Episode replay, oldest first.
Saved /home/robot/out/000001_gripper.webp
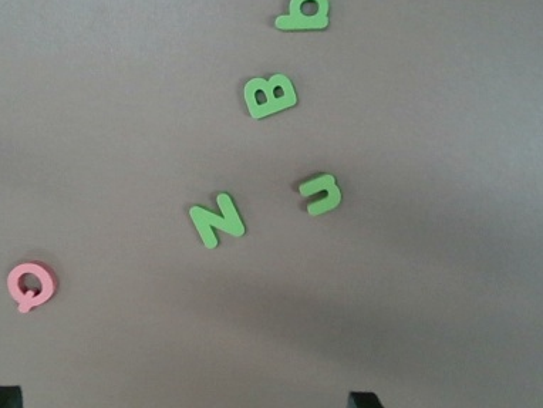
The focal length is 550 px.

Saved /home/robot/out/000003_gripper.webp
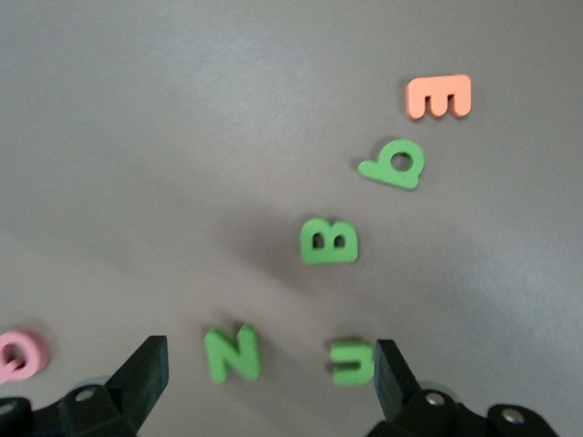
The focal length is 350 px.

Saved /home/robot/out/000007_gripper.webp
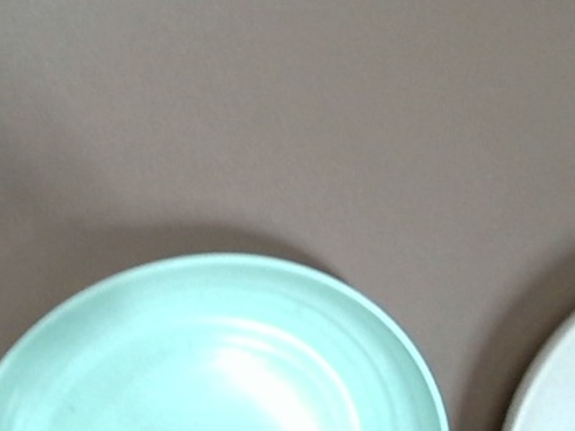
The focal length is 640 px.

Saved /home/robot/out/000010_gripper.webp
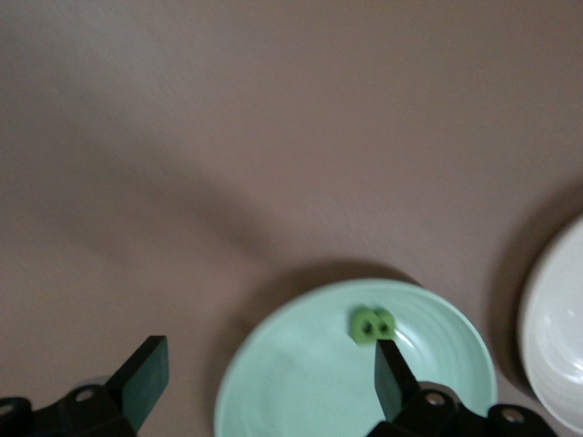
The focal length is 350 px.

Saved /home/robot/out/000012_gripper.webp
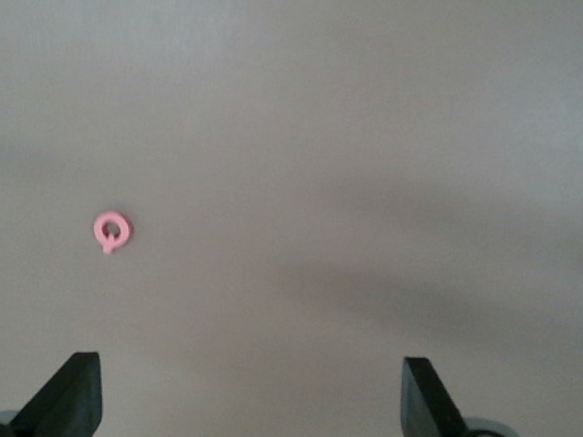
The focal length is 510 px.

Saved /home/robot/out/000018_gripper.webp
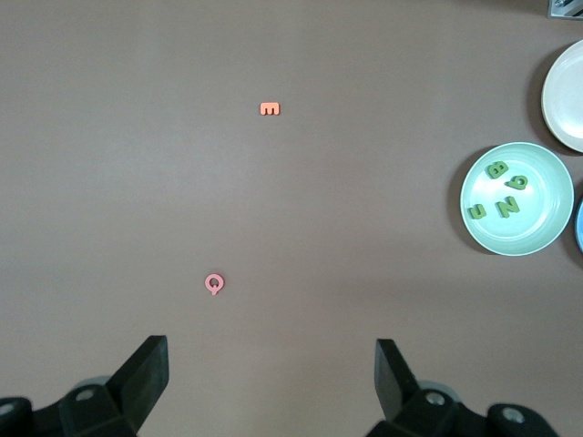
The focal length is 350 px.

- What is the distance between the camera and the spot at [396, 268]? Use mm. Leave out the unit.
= 646
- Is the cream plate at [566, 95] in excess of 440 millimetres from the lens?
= yes
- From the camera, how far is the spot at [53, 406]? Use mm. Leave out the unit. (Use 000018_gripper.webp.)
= 107
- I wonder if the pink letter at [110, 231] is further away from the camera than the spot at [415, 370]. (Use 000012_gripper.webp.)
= yes
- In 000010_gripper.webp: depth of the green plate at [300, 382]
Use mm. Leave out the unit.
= 257
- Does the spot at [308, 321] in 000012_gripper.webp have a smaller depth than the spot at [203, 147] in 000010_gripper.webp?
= no
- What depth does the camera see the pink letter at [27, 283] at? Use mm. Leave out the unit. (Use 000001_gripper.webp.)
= 381
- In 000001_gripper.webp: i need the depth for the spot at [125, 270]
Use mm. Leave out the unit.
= 384
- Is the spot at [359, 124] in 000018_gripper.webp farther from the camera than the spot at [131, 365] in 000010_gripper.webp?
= yes
